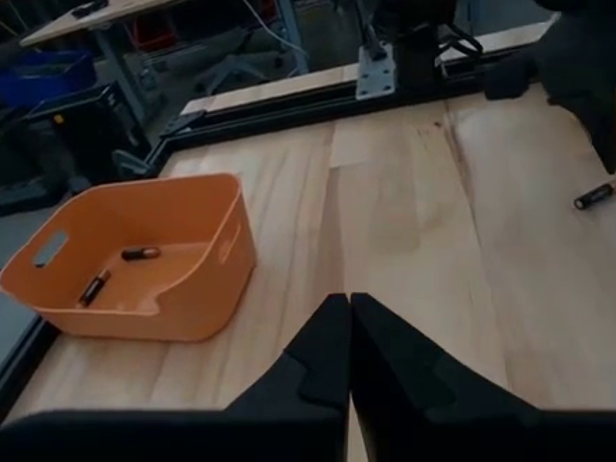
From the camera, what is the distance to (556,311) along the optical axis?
30.6 cm

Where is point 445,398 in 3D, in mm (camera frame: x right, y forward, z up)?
(18, 60, -22)

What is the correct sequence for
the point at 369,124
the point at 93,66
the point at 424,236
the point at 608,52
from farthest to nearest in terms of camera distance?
1. the point at 93,66
2. the point at 369,124
3. the point at 424,236
4. the point at 608,52

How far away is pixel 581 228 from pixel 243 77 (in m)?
3.261

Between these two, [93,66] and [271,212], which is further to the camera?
[93,66]

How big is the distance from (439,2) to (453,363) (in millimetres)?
525

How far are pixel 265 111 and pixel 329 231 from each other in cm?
30.0

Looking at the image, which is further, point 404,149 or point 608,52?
point 404,149

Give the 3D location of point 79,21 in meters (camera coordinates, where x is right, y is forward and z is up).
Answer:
(-1.388, 2.728, 1.269)

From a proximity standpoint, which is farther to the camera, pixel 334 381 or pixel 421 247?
pixel 421 247

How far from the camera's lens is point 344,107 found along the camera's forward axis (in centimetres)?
59.8

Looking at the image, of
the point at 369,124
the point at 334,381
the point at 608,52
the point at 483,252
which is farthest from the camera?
the point at 369,124

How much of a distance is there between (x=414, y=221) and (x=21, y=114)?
2797mm

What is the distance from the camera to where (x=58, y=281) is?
0.429 metres

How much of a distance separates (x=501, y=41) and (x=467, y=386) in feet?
2.220

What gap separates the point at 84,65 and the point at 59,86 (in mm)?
290

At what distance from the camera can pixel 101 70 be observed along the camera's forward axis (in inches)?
135.60

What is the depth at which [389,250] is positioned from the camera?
395mm

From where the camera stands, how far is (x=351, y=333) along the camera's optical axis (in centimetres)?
8.4

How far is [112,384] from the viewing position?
1.185 feet

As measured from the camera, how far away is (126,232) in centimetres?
49.0

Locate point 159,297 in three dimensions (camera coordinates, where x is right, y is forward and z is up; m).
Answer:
(-0.104, 0.315, -0.046)

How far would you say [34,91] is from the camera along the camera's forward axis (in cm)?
302.6
